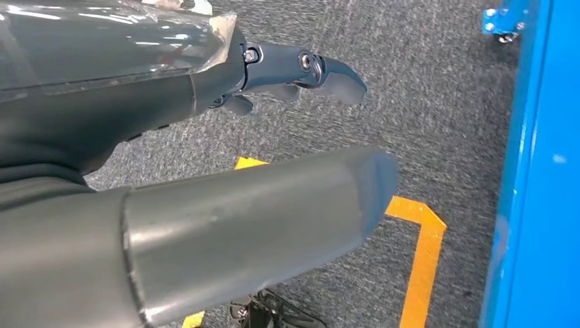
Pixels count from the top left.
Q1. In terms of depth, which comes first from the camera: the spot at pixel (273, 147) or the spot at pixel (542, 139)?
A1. The spot at pixel (542, 139) is the nearer one.

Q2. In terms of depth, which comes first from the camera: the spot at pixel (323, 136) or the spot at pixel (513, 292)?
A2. The spot at pixel (513, 292) is the nearer one.

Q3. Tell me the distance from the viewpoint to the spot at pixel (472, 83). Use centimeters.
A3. 61 cm from the camera.

